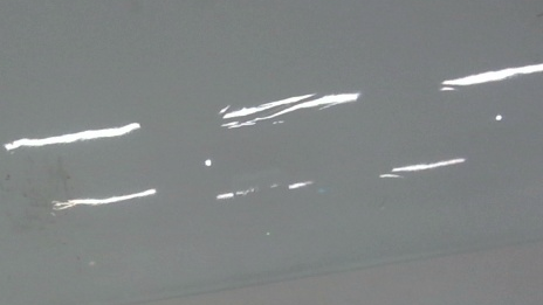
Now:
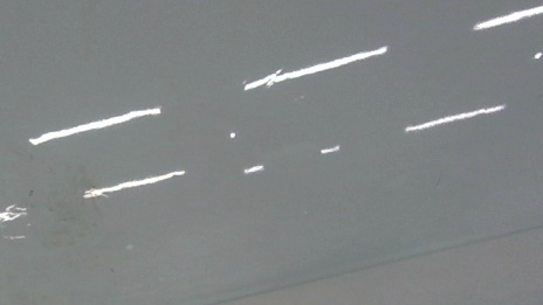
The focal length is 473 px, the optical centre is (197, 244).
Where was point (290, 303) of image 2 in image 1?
[239, 298]
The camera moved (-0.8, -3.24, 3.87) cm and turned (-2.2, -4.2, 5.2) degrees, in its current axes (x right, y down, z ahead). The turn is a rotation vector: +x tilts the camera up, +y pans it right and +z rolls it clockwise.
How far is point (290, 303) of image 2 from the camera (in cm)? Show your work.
Match in image 1: (239, 298)
Lens distortion: small
With the camera's turn undone = (239, 298) rotated by (2.2, 4.2, -5.2) degrees = (278, 274)
Parallax in y = 274 - 303 = -29 px
Pixels from centre = 274 - 244 = 30 px
Depth = (focal length · move down - pixels from centre · move ahead) / parallax = (473 · (-3.24) - 30 · 3.87) / (-29) = (-1532.52 - 116.1) / (-29) = -1648.62 / (-29) = 56.8 cm
